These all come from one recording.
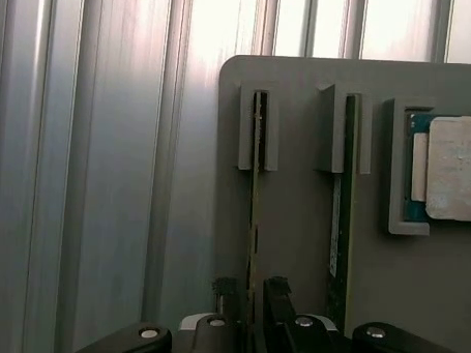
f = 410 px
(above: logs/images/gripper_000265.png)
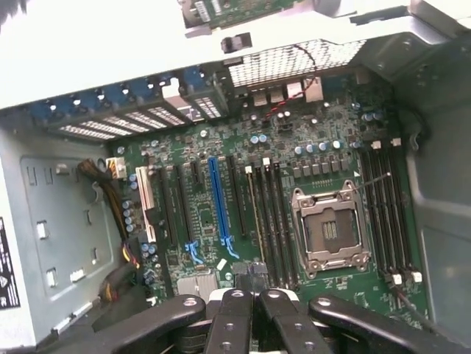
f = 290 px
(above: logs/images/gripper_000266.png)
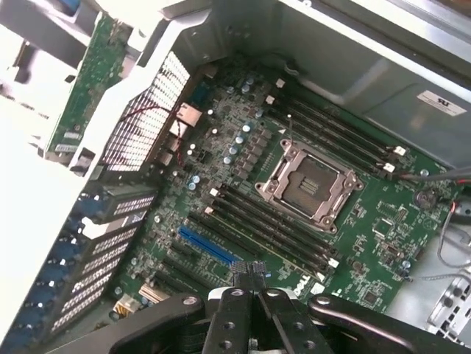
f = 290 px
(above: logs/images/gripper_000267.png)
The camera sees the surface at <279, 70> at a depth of 12.6 inches.
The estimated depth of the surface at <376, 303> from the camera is 12.6 inches.
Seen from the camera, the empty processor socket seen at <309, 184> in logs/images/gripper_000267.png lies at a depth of 12.7 inches.
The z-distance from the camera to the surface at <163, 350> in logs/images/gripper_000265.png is 3.7 inches.
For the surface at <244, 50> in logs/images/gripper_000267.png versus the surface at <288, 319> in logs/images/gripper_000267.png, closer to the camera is the surface at <288, 319> in logs/images/gripper_000267.png.
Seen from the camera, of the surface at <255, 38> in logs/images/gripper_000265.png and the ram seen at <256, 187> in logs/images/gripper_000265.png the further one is the surface at <255, 38> in logs/images/gripper_000265.png.
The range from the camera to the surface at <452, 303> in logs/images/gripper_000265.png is 7.3 inches.
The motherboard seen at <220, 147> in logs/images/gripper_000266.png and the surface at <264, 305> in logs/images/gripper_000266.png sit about 9.6 inches from each other.
